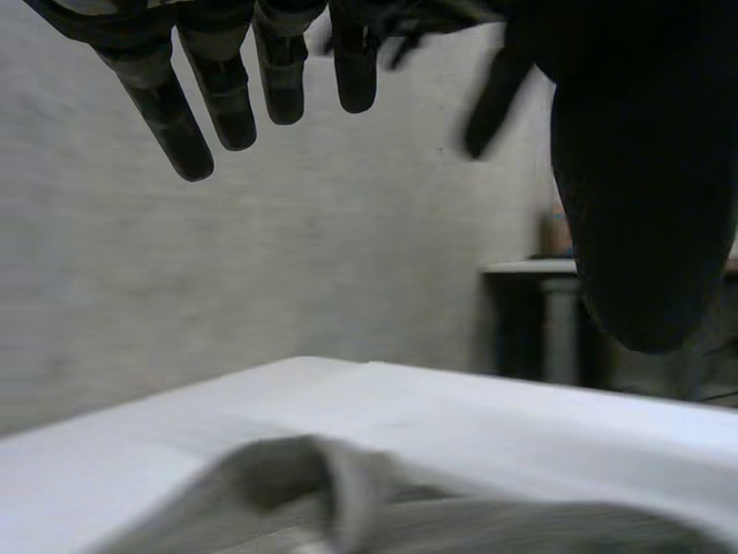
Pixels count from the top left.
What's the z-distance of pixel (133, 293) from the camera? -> 65.5 cm.
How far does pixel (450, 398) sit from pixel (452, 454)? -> 16.5 cm.
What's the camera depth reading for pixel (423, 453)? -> 44.1 cm.
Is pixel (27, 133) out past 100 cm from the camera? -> No.
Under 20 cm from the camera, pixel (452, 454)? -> No.
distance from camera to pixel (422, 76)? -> 132.4 cm.
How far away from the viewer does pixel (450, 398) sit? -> 60.0 cm.
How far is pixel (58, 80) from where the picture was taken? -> 57.2 cm.
